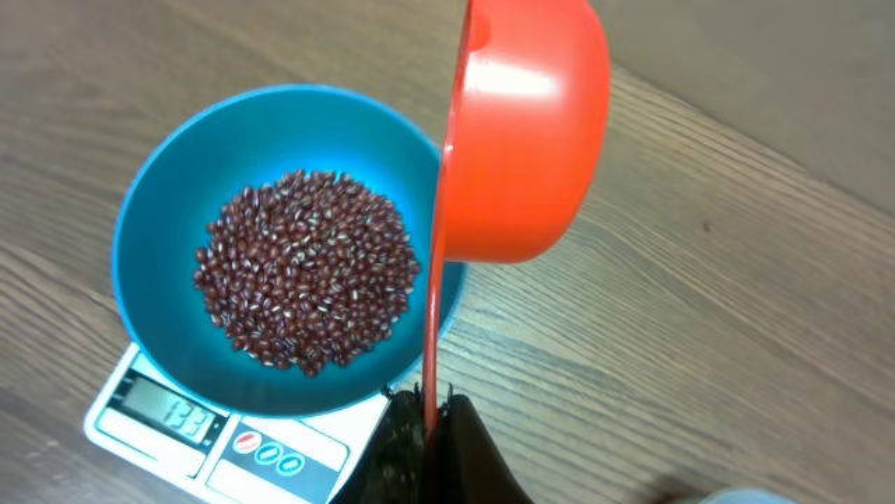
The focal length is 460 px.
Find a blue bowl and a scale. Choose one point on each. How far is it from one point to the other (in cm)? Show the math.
Blue bowl: at (284, 128), depth ≈ 26.0 cm
Scale: at (234, 457), depth ≈ 26.5 cm
Offset across the image ≈ 19.4 cm
Depth offset = 26.5 - 26.0 = 0.5 cm
Total distance = √(offset across the image² + depth offset²) = √(19.4² + 0.5²) = 19.4 cm
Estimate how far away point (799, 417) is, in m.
0.334
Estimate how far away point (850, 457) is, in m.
0.331
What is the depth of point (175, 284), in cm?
23.8
